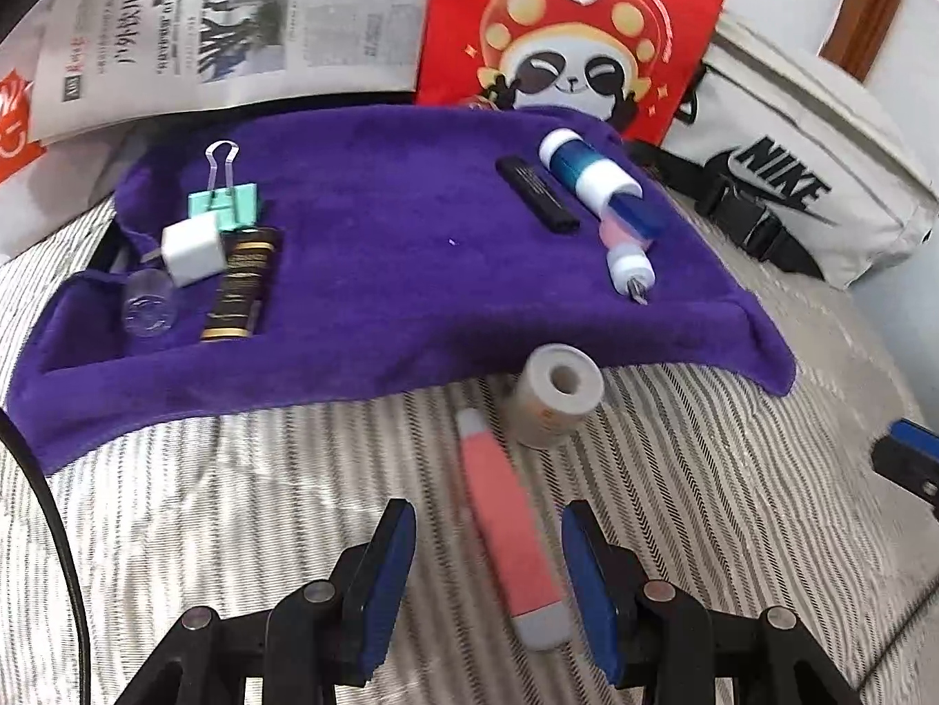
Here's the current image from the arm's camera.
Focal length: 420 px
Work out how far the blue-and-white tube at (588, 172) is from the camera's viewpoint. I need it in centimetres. Close to 23.4 centimetres.
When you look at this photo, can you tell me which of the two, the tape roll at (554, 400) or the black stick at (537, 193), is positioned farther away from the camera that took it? The black stick is further away.
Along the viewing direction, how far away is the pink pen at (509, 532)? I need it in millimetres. Close to 134 millimetres.
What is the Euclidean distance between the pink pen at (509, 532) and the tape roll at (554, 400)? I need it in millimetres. ~46 millimetres
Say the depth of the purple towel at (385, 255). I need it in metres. Roughly 0.198 metres from the viewpoint.
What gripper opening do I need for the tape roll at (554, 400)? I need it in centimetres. That'd be about 2.7 centimetres.
